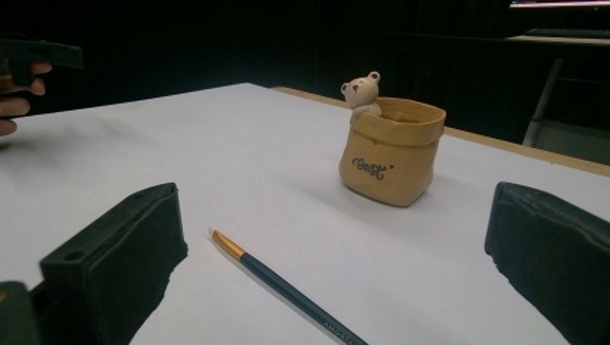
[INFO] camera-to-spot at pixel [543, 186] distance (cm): 30.9
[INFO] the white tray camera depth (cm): Not found
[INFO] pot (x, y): [393, 151]
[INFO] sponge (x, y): Not in view
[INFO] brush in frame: Yep
